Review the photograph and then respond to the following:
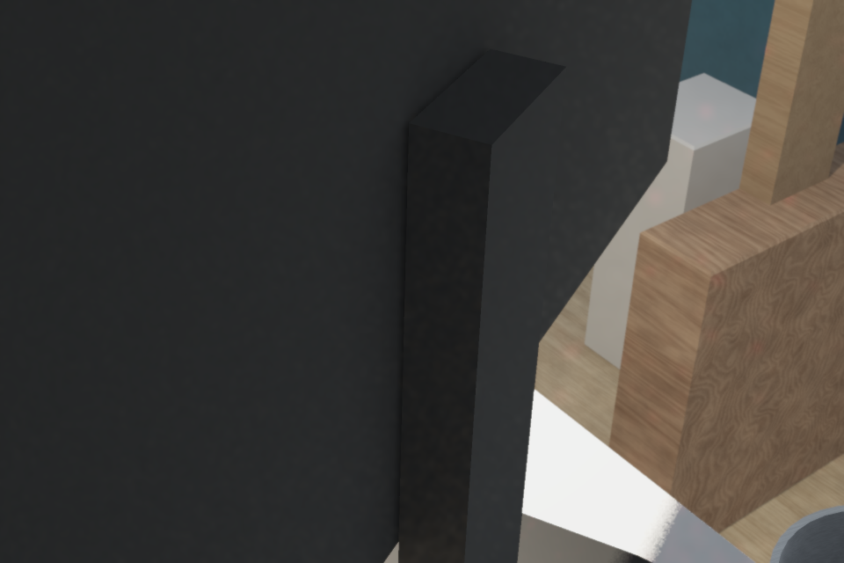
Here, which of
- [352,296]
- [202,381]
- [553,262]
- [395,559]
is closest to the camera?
[202,381]

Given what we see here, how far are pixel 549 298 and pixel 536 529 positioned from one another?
0.400ft

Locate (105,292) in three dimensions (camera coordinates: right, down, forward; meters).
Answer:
(-0.061, 0.002, 0.255)

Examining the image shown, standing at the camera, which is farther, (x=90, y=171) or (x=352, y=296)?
(x=352, y=296)

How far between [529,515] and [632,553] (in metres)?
0.057

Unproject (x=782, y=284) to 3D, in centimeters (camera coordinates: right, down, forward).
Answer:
(46.4, 0.4, 169.2)

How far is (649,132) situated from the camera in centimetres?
63.1

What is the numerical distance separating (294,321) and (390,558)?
28.2cm

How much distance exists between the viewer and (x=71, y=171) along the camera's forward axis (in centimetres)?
23.5

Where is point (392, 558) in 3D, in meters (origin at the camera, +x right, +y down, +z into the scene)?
(-0.013, 0.125, 0.592)

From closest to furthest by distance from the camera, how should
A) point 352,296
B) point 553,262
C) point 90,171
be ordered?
point 90,171, point 352,296, point 553,262

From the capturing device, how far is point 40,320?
0.783ft

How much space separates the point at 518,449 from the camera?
46.9cm

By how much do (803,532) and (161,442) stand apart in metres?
0.283

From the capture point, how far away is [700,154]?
6.363 feet

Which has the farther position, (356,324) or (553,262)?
(553,262)

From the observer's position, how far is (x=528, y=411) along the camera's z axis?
467mm

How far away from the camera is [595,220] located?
585 mm

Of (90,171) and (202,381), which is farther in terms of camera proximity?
(202,381)

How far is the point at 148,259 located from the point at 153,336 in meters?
0.019

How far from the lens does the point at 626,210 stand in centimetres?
63.3

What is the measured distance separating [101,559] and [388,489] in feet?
0.539

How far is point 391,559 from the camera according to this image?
23.30 inches
